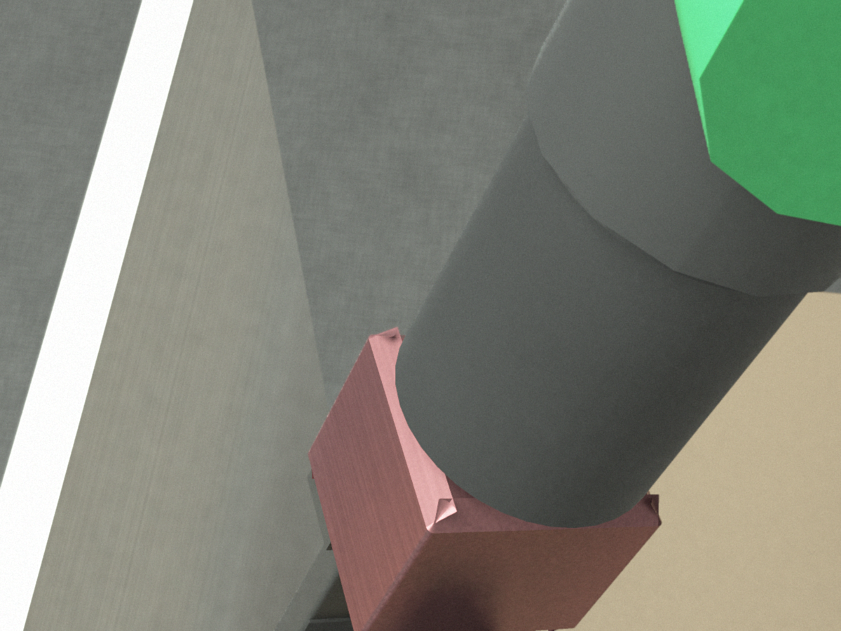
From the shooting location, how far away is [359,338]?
1713 millimetres

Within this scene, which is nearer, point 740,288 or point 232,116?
point 740,288

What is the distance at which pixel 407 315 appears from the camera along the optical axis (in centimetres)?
172.6

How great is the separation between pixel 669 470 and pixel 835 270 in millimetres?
565

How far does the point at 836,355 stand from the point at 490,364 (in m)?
0.596

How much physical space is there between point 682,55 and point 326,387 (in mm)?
1478

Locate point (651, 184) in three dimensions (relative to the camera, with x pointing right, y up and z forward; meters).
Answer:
(0.035, 0.020, 0.231)

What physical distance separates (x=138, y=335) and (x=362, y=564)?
288 millimetres

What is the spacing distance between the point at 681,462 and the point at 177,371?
28.7cm

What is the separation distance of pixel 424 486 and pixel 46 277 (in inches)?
60.40

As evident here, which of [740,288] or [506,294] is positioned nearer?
[740,288]

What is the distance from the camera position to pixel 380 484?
1.014 feet

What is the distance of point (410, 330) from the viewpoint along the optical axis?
30.2 centimetres

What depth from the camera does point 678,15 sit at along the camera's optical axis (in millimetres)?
213

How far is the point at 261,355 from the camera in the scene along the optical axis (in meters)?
0.829

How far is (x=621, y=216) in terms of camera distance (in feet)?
0.775

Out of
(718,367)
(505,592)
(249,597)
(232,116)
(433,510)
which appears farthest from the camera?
(249,597)

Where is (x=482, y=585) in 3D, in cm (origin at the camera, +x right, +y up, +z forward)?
(1.3, -5.5, 31.1)

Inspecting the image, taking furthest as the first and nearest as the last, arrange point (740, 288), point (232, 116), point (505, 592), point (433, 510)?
point (232, 116)
point (505, 592)
point (433, 510)
point (740, 288)

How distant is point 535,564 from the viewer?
1.018ft

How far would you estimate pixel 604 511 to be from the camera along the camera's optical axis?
291 millimetres

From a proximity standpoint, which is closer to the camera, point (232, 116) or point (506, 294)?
point (506, 294)

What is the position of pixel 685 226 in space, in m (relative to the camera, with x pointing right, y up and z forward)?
(0.040, 0.013, 0.232)
